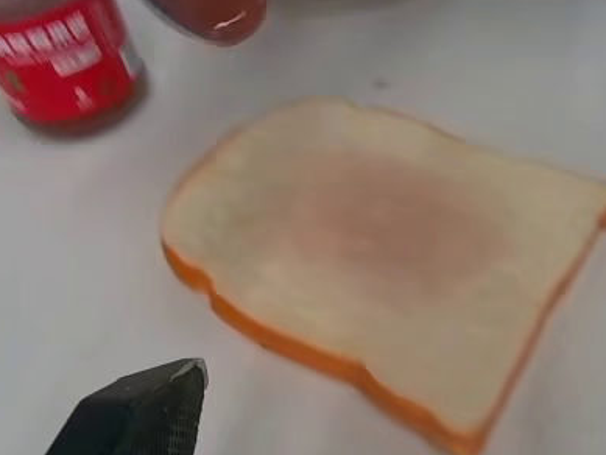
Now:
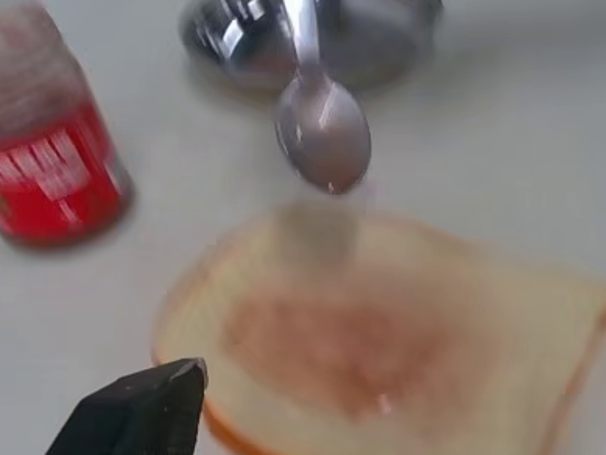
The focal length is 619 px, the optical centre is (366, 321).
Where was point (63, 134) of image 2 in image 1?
[76, 14]
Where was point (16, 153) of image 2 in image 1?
[30, 32]
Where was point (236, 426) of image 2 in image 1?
[237, 302]
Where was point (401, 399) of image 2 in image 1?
[396, 284]
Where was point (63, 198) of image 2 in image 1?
[76, 81]
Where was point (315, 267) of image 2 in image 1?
[321, 158]
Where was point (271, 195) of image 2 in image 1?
[283, 90]
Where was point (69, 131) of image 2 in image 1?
[82, 11]
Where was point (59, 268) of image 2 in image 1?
[74, 154]
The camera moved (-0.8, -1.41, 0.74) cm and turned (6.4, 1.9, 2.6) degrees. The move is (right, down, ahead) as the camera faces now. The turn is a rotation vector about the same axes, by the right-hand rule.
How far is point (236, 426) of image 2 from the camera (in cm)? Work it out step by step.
In image 1: (237, 302)
Lens distortion: small
Without the rotation = (237, 302) rotated by (-6.4, -1.9, -2.6) degrees = (216, 378)
Disparity in y = 378 - 426 = -48 px
Pixels from centre = 378 - 321 = 57 px
Depth = (focal length · move down - pixels from centre · move ahead) / disparity = (619 · (-1.41) - 57 · 0.74) / (-48) = (-872.79 - 42.18) / (-48) = -914.97 / (-48) = 19.1 cm
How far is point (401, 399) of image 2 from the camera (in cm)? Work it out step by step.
In image 1: (396, 284)
Lens distortion: small
Without the rotation = (396, 284) rotated by (-6.4, -1.9, -2.6) degrees = (375, 352)
Disparity in y = 352 - 399 = -47 px
Pixels from centre = 352 - 321 = 31 px
Depth = (focal length · move down - pixels from centre · move ahead) / disparity = (619 · (-1.41) - 31 · 0.74) / (-47) = (-872.79 - 22.94) / (-47) = -895.73 / (-47) = 19.1 cm
